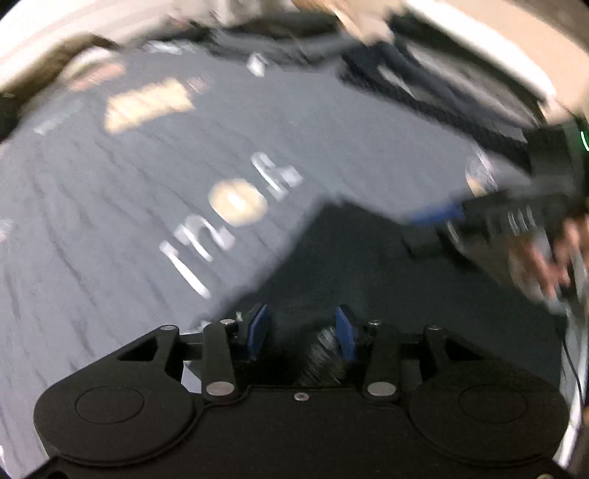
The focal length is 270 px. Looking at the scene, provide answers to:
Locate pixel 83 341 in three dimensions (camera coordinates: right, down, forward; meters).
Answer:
(-0.248, 0.111, 0.222)

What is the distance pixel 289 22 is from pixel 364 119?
14.60 inches

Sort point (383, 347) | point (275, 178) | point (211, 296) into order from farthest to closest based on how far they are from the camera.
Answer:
point (275, 178), point (211, 296), point (383, 347)

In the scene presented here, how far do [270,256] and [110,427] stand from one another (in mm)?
235

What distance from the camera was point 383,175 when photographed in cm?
32.7

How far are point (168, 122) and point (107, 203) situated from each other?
0.752ft

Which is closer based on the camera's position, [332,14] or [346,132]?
[346,132]

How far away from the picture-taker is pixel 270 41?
55.0 centimetres

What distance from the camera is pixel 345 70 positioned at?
508 mm

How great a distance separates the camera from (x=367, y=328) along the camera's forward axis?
0.102m

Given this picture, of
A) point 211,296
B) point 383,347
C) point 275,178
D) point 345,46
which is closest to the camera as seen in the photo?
point 383,347

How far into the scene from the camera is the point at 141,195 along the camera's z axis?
351mm

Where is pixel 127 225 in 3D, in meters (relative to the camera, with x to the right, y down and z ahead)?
(-0.238, -0.023, 0.318)

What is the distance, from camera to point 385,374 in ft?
0.214

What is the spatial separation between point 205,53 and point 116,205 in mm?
762

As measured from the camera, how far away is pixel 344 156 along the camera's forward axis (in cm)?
35.4

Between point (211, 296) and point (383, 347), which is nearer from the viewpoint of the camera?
point (383, 347)

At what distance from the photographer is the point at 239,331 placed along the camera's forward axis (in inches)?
4.09

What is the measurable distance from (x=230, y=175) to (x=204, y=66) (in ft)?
1.980

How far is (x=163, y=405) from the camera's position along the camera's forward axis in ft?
0.157

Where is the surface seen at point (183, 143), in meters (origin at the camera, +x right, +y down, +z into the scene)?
(-0.204, -0.170, 0.420)

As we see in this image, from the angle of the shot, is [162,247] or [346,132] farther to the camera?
[346,132]
